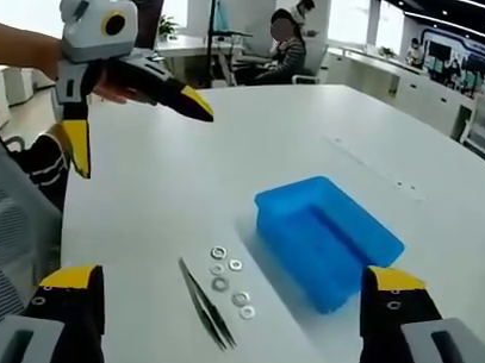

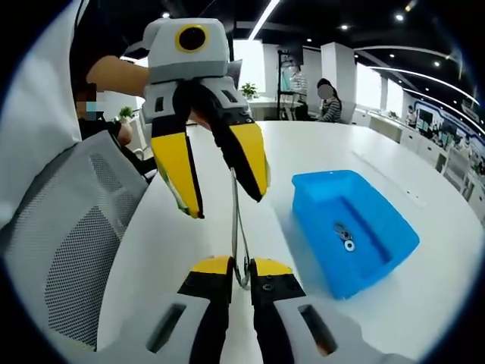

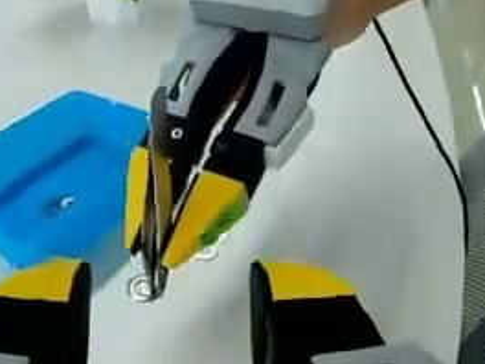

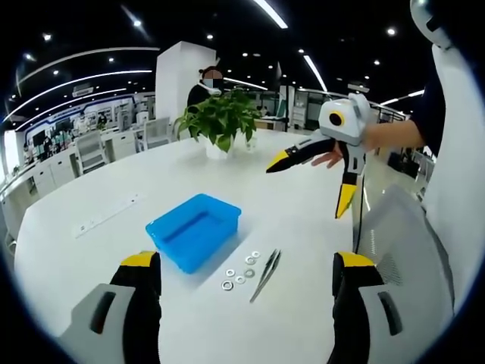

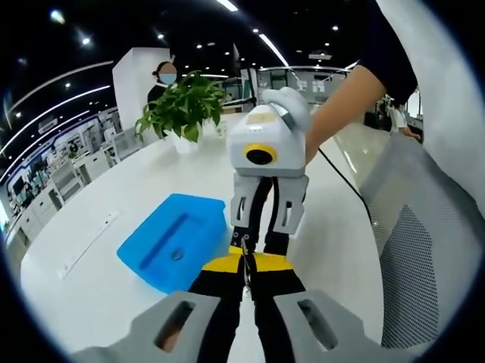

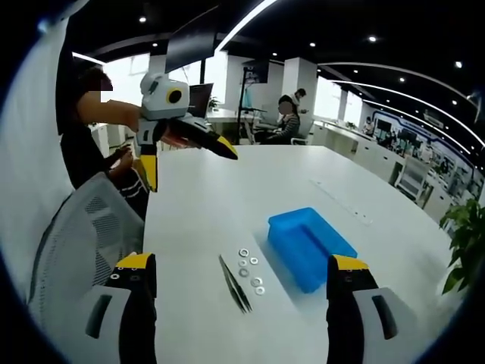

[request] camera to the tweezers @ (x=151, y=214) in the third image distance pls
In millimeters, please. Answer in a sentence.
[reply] The distance from the camera to the tweezers @ (x=151, y=214) in the third image comes out to 171 millimetres.
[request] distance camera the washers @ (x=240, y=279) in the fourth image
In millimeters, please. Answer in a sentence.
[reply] The camera is separated from the washers @ (x=240, y=279) in the fourth image by 232 millimetres.
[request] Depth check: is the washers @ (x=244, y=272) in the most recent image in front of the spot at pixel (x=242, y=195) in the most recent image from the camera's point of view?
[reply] Yep.
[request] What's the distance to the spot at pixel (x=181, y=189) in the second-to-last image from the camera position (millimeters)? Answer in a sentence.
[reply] The spot at pixel (x=181, y=189) in the second-to-last image sits 401 millimetres from the camera.
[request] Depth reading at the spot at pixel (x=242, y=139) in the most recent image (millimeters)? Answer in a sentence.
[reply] From the lens, the spot at pixel (x=242, y=139) in the most recent image is about 2536 millimetres away.
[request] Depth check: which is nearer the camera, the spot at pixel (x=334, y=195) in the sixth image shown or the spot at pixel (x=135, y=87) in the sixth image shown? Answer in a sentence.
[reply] Of the two, the spot at pixel (x=334, y=195) in the sixth image shown and the spot at pixel (x=135, y=87) in the sixth image shown, the one nearest the camera is the spot at pixel (x=334, y=195) in the sixth image shown.
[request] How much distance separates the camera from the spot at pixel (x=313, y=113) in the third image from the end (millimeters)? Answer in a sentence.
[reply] The camera is separated from the spot at pixel (x=313, y=113) in the third image from the end by 5063 millimetres.
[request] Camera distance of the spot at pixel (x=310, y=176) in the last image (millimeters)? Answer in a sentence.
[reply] Relative to the camera, the spot at pixel (x=310, y=176) in the last image sits at a depth of 618 millimetres.
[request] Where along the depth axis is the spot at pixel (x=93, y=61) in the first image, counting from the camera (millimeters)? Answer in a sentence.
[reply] The estimated depth of the spot at pixel (x=93, y=61) in the first image from the camera is 201 millimetres.
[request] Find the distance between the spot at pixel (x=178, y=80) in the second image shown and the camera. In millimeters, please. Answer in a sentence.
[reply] The spot at pixel (x=178, y=80) in the second image shown is at a depth of 114 millimetres.
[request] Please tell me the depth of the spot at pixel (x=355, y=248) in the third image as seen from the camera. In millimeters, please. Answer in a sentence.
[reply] The depth of the spot at pixel (x=355, y=248) in the third image is 286 millimetres.
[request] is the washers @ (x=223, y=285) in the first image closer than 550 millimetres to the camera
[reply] Yep.
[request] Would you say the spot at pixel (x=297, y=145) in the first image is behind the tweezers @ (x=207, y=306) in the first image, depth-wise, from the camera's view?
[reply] Yep.
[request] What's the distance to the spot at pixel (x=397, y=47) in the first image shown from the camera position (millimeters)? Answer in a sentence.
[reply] The image puts the spot at pixel (x=397, y=47) in the first image shown at a depth of 5237 millimetres.
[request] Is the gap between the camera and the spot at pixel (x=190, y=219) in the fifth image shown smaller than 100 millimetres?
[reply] Nope.
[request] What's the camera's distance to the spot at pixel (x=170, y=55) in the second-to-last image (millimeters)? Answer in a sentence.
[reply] In camera coordinates, the spot at pixel (x=170, y=55) in the second-to-last image has a depth of 2527 millimetres.
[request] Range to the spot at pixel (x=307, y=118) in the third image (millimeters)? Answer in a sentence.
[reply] The spot at pixel (x=307, y=118) in the third image is at a depth of 186 millimetres.
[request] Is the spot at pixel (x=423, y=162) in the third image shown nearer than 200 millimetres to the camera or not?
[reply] Nope.
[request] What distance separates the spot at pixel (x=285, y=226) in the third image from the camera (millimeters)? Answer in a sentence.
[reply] Measured from the camera, the spot at pixel (x=285, y=226) in the third image is 301 millimetres away.
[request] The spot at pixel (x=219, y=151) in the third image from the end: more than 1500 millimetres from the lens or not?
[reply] Nope.
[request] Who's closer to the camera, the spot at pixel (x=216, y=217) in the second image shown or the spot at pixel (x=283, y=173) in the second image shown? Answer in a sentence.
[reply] Between the spot at pixel (x=216, y=217) in the second image shown and the spot at pixel (x=283, y=173) in the second image shown, the lens is nearest to the spot at pixel (x=216, y=217) in the second image shown.
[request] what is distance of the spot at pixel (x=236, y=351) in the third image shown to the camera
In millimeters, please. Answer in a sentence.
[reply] Judging by eye, the spot at pixel (x=236, y=351) in the third image shown is 216 millimetres from the camera.
